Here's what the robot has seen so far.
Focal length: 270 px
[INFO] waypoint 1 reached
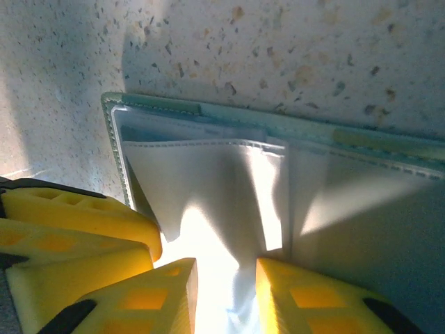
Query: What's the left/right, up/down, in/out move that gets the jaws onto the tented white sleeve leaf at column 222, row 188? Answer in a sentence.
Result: The end effector reaches the tented white sleeve leaf at column 222, row 188 with its fingertips after moving 0.00 metres left, 0.03 metres up and 0.01 metres forward.
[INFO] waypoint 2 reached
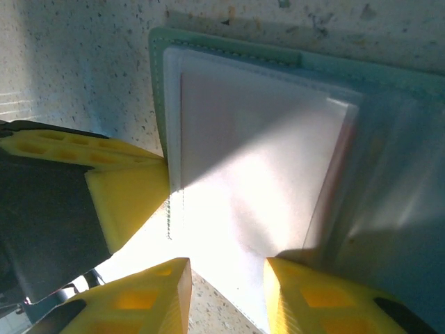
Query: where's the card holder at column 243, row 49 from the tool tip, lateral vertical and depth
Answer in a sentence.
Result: Along the gripper's own axes, the card holder at column 243, row 49 is offset from the fingertips by 0.00 metres right, 0.07 metres up and 0.02 metres forward.
